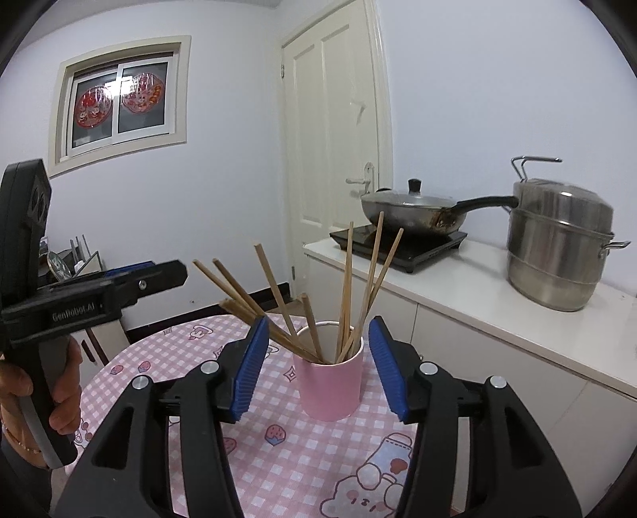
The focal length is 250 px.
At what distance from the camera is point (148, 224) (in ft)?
4.29

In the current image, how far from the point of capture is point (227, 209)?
5.239 ft

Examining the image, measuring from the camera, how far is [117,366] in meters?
0.32

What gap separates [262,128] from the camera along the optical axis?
156.2 cm

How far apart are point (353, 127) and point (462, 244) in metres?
0.77

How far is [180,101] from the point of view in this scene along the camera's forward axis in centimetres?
118.5

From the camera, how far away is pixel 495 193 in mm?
638

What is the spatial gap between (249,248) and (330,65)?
1.35m

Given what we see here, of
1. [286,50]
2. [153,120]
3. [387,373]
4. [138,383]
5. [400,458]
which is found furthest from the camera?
[286,50]

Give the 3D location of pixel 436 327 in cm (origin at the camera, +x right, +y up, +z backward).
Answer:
(22.5, -12.7, -41.3)

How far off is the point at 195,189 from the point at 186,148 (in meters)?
0.29

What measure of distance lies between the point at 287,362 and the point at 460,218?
51.9 centimetres

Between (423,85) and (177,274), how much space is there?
102.5 cm

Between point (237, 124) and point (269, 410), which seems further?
point (237, 124)

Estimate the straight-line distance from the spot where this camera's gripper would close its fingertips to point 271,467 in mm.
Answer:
216

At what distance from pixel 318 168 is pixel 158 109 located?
3.934 feet

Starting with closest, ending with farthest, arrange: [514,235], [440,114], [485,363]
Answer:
[485,363] → [514,235] → [440,114]

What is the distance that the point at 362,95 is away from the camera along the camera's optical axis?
3.181ft

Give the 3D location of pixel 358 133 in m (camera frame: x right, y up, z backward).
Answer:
(0.197, 0.608, -1.065)

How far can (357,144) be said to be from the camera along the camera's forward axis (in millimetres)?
1093

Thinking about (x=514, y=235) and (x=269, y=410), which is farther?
(x=514, y=235)

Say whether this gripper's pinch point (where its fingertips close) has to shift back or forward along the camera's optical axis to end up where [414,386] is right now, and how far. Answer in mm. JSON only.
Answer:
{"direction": "back", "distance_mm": 60}

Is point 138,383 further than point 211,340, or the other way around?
point 211,340

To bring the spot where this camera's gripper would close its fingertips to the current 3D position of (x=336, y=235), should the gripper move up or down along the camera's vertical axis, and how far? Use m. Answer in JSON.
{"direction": "up", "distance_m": 0.104}

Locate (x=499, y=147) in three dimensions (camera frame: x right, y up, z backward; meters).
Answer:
(0.592, 0.363, -0.572)

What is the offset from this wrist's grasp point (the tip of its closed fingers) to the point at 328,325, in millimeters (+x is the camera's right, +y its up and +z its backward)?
(13, -46, -173)

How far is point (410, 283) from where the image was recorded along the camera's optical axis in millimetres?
482
